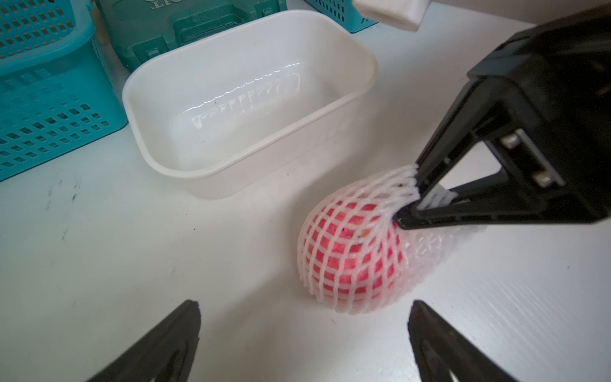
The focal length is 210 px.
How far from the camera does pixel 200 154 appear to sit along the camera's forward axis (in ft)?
0.81

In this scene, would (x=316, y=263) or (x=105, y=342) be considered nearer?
(x=316, y=263)

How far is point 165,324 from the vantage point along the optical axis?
0.254 feet

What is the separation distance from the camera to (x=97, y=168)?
9.54 inches

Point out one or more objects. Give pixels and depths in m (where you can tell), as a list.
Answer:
- white foam net (397,179)
- white tub (250,162): 0.193 m

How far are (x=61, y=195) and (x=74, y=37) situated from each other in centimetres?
15.2

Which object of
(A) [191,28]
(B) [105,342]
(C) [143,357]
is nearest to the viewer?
(C) [143,357]

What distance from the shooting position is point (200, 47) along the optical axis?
23.9 centimetres

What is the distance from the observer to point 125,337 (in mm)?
172

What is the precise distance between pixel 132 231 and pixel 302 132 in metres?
0.19

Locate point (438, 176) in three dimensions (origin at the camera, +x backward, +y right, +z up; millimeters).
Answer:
(-130, 81, 8)

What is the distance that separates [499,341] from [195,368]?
24.1 centimetres

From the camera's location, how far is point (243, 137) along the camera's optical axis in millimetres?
258

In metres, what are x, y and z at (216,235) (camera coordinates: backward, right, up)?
(-0.208, -0.086, -0.042)

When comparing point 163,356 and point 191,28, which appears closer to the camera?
point 163,356

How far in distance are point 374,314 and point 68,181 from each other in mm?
341

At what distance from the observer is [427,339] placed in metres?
0.08

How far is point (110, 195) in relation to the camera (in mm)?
227
